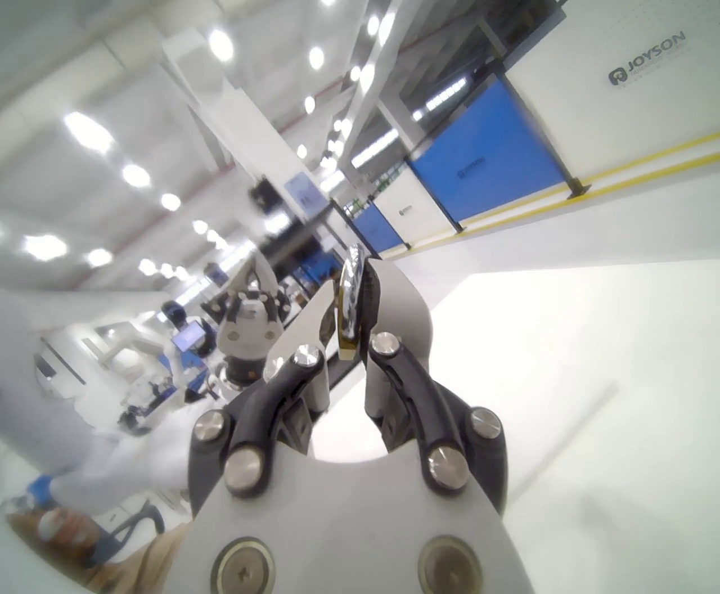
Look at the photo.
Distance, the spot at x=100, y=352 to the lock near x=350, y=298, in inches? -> around 200 inches
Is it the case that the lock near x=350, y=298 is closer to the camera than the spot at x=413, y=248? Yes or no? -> yes
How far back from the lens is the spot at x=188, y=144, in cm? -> around 302 centimeters
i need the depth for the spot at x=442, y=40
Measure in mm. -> around 4108 millimeters
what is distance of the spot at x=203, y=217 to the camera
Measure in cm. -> around 435 centimeters
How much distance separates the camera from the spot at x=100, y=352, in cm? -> around 361 centimeters
